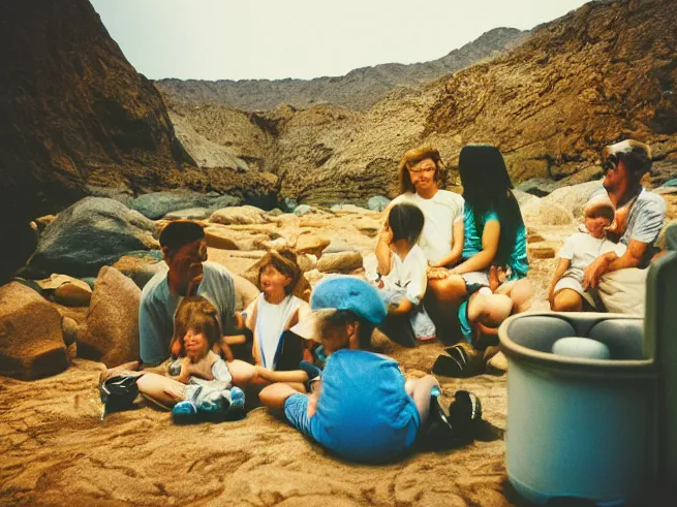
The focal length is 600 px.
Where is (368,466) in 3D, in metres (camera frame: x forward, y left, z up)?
(2.17, -0.11, -0.76)

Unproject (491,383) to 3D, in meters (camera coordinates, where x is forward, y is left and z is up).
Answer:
(2.78, -0.70, -0.60)

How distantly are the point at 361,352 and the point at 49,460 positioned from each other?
124 cm

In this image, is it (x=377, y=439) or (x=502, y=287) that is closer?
(x=377, y=439)

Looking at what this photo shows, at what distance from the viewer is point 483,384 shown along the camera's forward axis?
2.77 meters

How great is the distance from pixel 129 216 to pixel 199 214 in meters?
0.42

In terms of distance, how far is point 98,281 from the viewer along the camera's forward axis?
10.1ft

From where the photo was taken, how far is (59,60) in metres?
3.14

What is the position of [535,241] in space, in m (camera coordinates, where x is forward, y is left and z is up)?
(3.09, -1.01, 0.06)

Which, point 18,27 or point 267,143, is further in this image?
point 267,143

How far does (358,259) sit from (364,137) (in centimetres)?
93

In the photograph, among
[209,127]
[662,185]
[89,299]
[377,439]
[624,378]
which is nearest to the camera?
[624,378]

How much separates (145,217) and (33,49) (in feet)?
3.34

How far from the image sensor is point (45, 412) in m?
2.68

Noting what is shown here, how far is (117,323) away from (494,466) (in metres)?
1.93

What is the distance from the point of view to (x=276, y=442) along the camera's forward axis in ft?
7.65

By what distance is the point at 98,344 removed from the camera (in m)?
3.08

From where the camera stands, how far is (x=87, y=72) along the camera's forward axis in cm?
322

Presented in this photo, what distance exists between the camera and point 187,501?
1934 millimetres

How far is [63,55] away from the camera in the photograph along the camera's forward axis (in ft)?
10.4

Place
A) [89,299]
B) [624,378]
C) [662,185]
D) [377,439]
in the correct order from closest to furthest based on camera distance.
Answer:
[624,378], [377,439], [662,185], [89,299]

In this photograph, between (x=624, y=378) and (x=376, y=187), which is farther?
(x=376, y=187)

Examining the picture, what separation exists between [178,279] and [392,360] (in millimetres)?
1145
